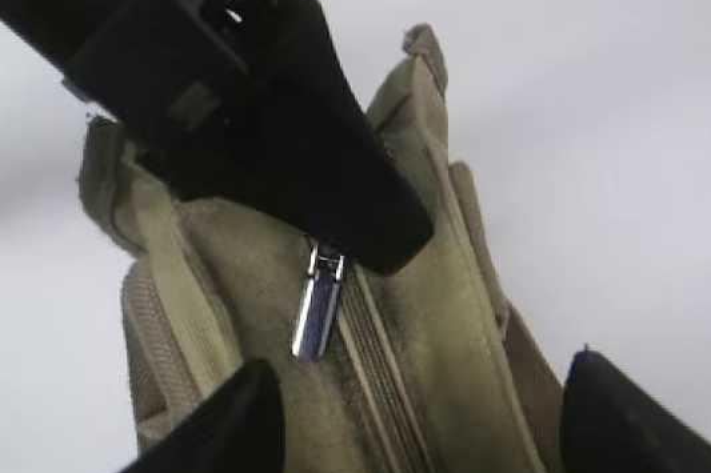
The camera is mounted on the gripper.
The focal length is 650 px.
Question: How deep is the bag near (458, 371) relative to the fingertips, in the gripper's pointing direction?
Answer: That'd be 44 millimeters.

